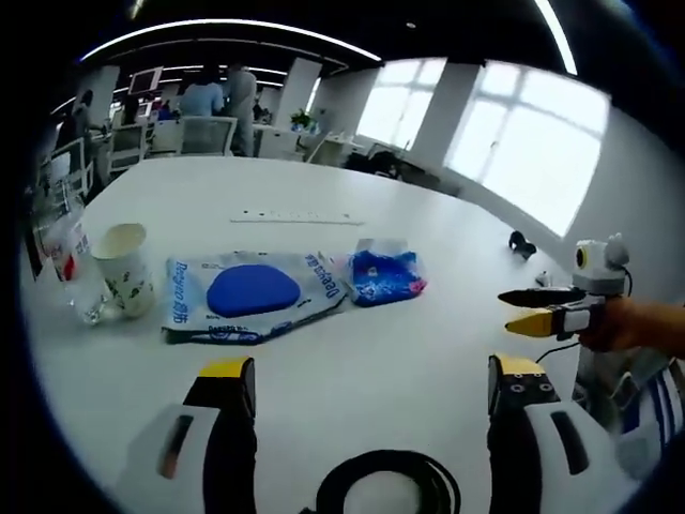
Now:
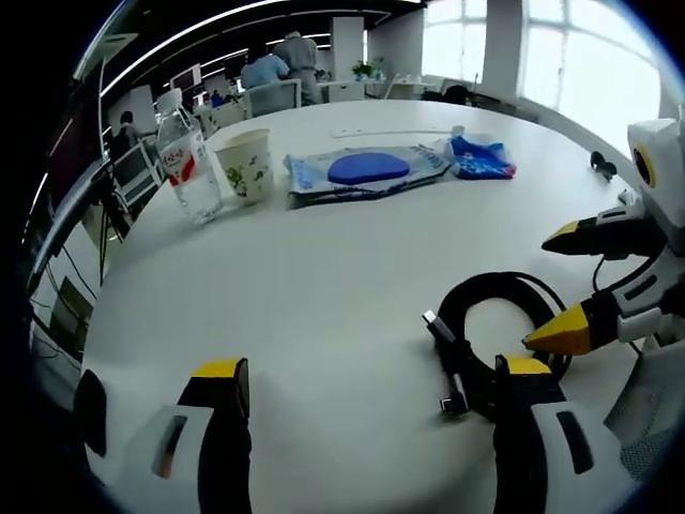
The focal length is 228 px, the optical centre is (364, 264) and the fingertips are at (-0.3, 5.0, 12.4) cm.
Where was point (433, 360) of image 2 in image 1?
out of view
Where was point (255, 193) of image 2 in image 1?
[133, 308]
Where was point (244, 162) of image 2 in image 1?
[118, 277]
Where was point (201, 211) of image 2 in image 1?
[86, 311]
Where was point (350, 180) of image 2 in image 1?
[229, 312]
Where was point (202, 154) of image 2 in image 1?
[82, 251]
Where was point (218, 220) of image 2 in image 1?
[101, 327]
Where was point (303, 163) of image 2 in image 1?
[185, 271]
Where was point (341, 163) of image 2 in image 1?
[225, 280]
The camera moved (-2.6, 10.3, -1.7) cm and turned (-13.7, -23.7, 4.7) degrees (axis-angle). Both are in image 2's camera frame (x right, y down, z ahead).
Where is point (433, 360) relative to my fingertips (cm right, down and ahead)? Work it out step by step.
In image 1: out of view, so can't triangulate
Estimated depth ≈ 12.9 cm
Right of the camera ≈ 4.3 cm
Down from the camera ≈ 6.1 cm
Offset = (right, down, depth) - fingertips = (4.3, 6.1, 12.9) - (-0.3, 5.0, 12.4) = (4.6, 1.1, 0.5) cm
Is that point where the fingertips would close? maybe
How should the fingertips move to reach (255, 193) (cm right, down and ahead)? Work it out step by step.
In image 1: (133, 308)
Lens distortion: too large to triangulate
Estimated depth ≈ 24.0 cm
Right of the camera ≈ -13.1 cm
Down from the camera ≈ -8.5 cm
Offset = (right, down, depth) - fingertips = (-13.1, -8.5, 24.0) - (-0.3, 5.0, 12.4) = (-12.8, -13.5, 11.6) cm
Is that point where the fingertips would close? no
